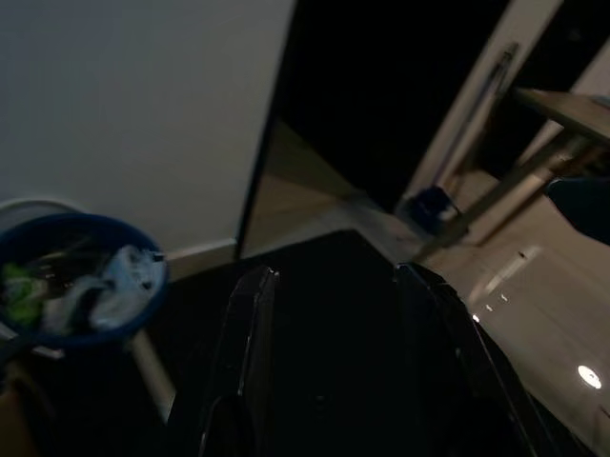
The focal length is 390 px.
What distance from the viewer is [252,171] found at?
96.4cm

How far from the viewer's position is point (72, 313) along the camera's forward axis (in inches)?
24.94

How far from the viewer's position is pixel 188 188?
889 millimetres

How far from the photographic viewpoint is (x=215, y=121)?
81.8cm

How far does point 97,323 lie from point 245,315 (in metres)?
0.662

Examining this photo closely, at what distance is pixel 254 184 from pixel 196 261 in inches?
10.27

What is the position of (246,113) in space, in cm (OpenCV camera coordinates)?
(-13.4, -24.5, 84.9)

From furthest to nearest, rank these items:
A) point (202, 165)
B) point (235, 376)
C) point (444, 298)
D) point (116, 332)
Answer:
point (202, 165), point (116, 332), point (444, 298), point (235, 376)

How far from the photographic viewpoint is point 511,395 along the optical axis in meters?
0.068

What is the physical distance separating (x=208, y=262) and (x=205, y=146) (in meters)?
0.359

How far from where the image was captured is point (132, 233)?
77.4cm

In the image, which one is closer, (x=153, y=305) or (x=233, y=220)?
(x=153, y=305)

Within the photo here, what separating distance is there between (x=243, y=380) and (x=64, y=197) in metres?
0.809

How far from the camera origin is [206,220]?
993 mm

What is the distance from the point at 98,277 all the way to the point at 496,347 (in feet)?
2.490

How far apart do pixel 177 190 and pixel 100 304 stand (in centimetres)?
31.3

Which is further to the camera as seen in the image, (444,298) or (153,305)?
(153,305)

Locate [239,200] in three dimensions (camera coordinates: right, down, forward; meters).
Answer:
(-0.176, -0.066, 1.008)

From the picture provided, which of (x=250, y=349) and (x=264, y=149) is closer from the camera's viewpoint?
(x=250, y=349)

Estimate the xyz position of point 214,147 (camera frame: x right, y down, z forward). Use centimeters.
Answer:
(-20.5, -17.4, 86.0)

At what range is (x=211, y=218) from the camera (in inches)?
39.37

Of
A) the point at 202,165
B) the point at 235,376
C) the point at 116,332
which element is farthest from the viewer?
the point at 202,165

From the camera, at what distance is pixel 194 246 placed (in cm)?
103.4
